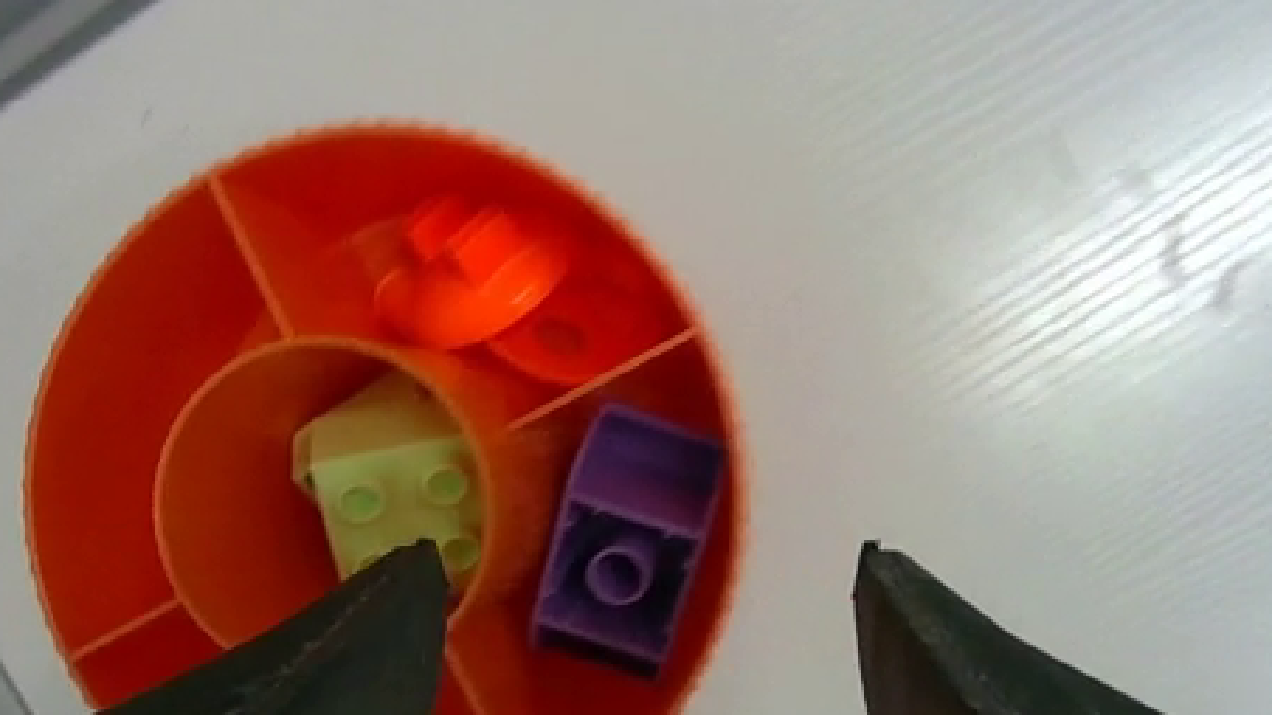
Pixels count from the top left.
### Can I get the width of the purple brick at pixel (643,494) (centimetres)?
3.0 centimetres

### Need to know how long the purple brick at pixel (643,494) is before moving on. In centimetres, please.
5.2 centimetres

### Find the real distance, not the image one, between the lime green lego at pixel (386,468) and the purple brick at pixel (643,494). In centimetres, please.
5.2 centimetres

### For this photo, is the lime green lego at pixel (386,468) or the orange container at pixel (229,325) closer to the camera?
the lime green lego

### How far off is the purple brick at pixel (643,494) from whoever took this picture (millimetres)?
229 millimetres

